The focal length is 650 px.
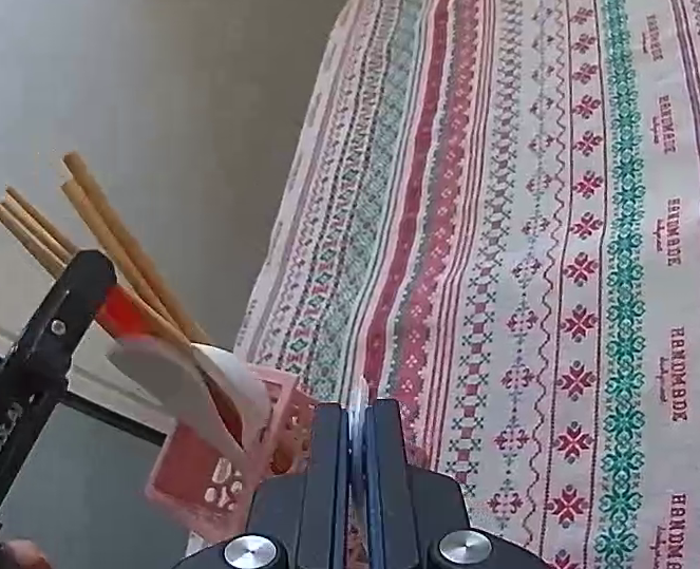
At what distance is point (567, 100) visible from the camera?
14.41 inches

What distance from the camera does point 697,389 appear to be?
0.23 metres

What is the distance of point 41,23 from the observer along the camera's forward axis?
642 mm

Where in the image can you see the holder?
(220,463)

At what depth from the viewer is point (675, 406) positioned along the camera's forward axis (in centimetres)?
23.6

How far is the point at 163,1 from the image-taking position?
786 millimetres

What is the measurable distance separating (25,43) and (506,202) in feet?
1.85

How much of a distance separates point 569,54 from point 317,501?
1.211ft

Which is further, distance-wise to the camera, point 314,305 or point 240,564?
point 314,305

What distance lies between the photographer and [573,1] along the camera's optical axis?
1.309 feet

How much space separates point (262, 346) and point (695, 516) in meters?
0.32

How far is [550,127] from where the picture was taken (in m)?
0.37

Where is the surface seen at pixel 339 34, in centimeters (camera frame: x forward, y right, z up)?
(62.9, -1.1, 25.6)

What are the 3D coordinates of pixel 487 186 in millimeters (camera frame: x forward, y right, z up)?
(382, 83, 59)

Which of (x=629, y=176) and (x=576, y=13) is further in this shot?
(x=576, y=13)

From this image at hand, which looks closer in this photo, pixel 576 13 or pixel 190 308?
pixel 576 13

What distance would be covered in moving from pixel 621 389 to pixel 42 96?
2.085 ft

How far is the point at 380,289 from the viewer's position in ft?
1.31
